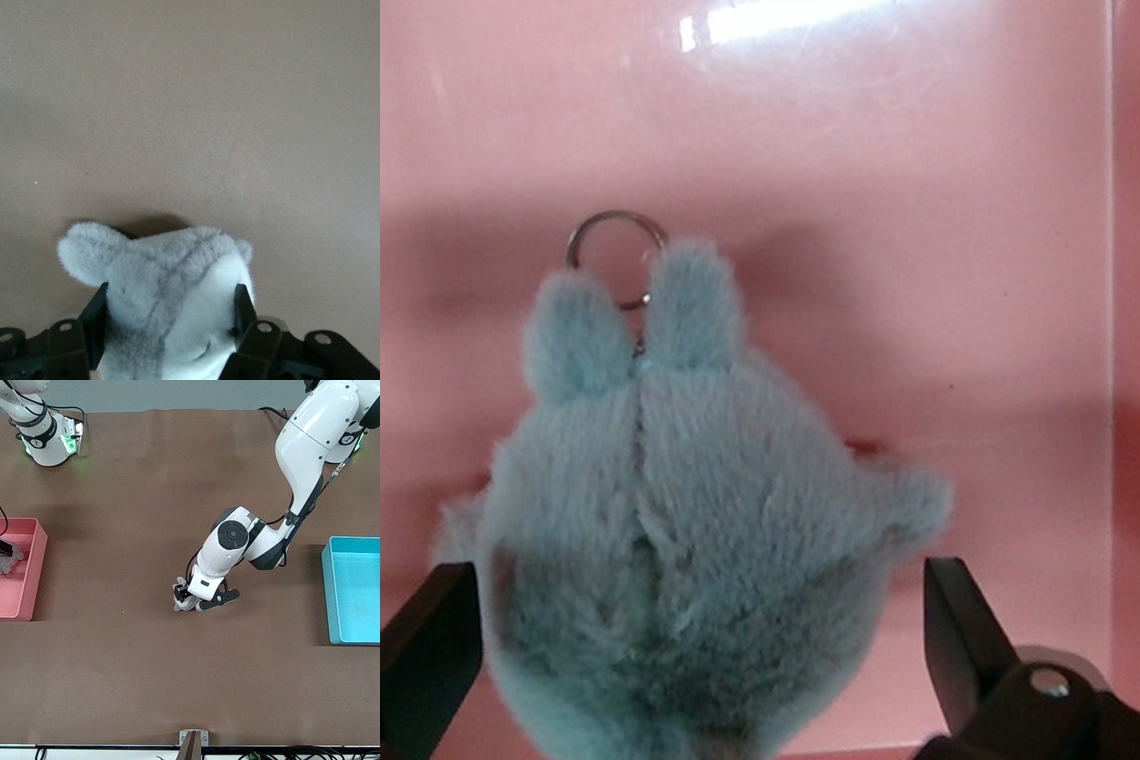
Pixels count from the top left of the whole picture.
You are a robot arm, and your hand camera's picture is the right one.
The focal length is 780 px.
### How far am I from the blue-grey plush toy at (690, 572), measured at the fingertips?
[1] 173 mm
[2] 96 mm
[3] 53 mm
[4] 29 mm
4

